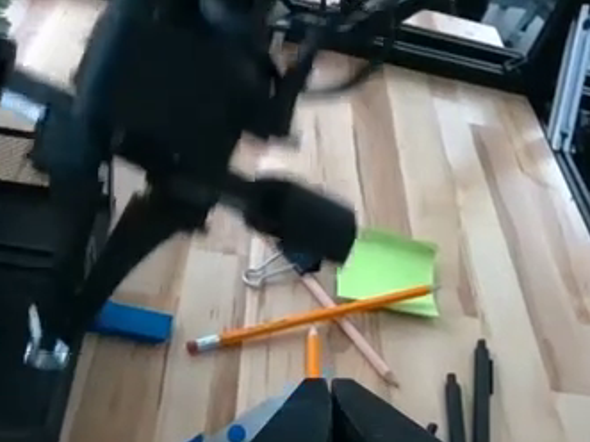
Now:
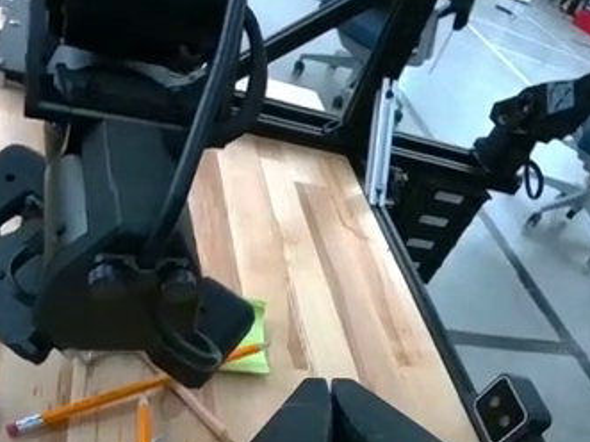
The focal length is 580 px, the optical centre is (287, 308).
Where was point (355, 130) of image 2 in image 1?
[540, 68]
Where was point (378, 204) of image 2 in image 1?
[562, 149]
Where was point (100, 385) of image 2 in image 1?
[272, 313]
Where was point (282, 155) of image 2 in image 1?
[456, 95]
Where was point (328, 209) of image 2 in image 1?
[505, 153]
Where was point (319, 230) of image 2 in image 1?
[495, 175]
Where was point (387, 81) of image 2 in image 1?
[586, 8]
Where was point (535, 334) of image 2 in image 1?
out of view
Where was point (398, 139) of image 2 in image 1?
out of view
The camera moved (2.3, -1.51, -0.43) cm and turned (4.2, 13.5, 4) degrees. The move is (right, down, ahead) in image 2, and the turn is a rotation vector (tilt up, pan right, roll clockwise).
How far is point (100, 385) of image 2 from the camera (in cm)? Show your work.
In image 1: (272, 313)
Lens distortion: small
Without the rotation = (272, 313) rotated by (-4.2, -13.5, -4) degrees = (133, 363)
Disparity in x = 133 - 100 = 33 px
Pixels from centre = 133 - 287 = -154 px
Depth = (focal length * move right - pixels from centre * move ahead) / disparity = (580 * 2.3 - (-154) * (-0.43)) / 33 = (1334 - 66.22) / 33 = 1267.78 / 33 = 38.4 cm
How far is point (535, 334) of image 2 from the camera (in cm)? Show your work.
In image 1: out of view, so can't triangulate
Estimated depth: about 193.2 cm
